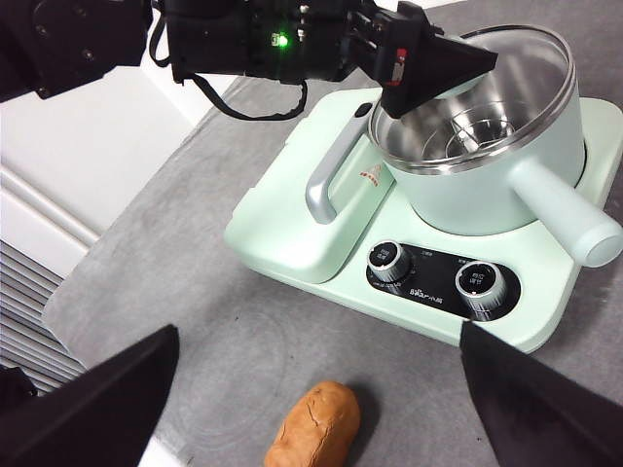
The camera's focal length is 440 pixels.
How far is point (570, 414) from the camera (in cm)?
7.6
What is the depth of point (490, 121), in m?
0.384
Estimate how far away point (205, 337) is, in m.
0.546
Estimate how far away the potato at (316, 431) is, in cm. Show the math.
True span ≈ 5.7 cm
Endpoints: (286, 416), (348, 448)
Span in pixels = √((348 - 286)² + (448 - 416)²) = 70 px
Depth = focal length · true span / span in pixels = 440 · 5.7 / 70 = 35.8 cm
